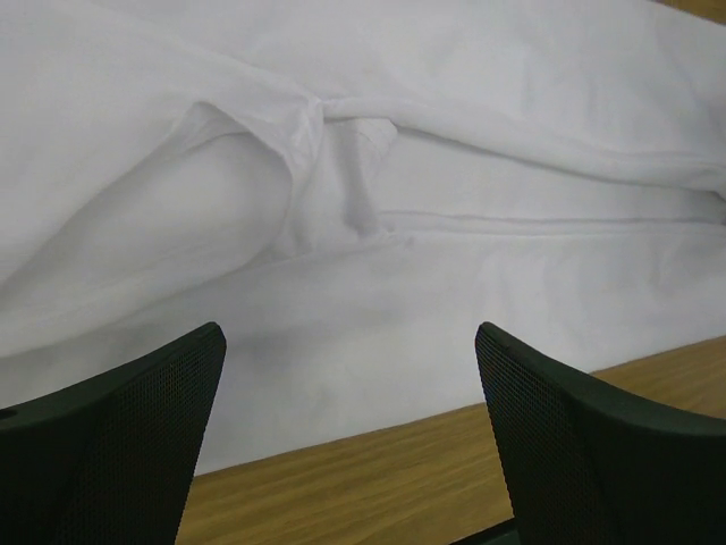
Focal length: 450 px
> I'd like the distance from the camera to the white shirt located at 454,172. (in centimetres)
23.4
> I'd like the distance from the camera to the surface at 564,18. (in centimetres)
25.0
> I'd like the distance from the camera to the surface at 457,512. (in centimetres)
26.8
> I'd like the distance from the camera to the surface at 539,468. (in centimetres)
9.6
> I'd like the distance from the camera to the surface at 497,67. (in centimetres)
23.6
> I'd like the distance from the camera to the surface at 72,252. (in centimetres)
17.0
